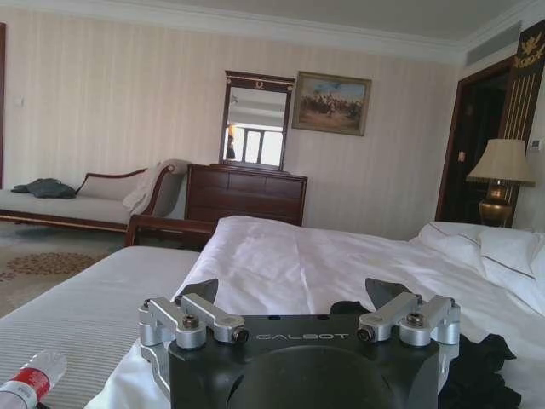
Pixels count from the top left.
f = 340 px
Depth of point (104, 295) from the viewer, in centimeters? About 106.6cm from the camera.
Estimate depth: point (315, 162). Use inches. Its depth is about 146.3in.
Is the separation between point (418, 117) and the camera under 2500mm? No.
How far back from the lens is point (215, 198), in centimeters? Point (215, 198) sits about 324.9cm away.
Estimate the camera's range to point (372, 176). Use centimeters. It's roughly 375.0cm from the lens.
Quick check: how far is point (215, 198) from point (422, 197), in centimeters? About 231.5cm, straight-line.
